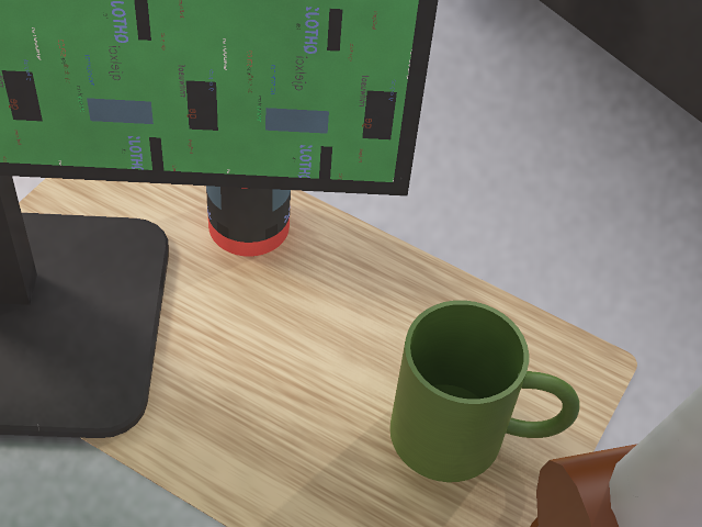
What's the range from the camera to point (671, 157)?
1) 122.9 cm
2) 40.1 cm
3) 84.6 cm
4) 58.2 cm
Answer: 3)
camera to point (312, 201) distance pls
1) 36.9 cm
2) 8.0 cm
3) 17.2 cm
4) 79.2 cm
Answer: 4)
What depth would a depth sensor at the camera report for the mug seen at (470, 369)?
1) 67.7 cm
2) 117.8 cm
Answer: 1)
what is distance between the mug seen at (470, 369) and point (671, 157)
1) 13.2 cm
2) 28.4 cm
3) 6.1 cm
4) 2.8 cm
Answer: 2)
Need depth of point (124, 227) from the camera.
1) 39.2 cm
2) 75.2 cm
Answer: 2)
How far does the camera sit from point (121, 379)?
1) 40.4 cm
2) 24.2 cm
3) 67.6 cm
Answer: 3)
Now find how far point (124, 227) is from point (451, 382).
1) 12.4 cm
2) 98.2 cm
3) 49.3 cm
4) 24.7 cm
Answer: 4)
From this vantage point, how far off is point (451, 382)?
1) 727.1 cm
2) 332.2 cm
3) 69.3 cm
4) 151.8 cm
Answer: 3)
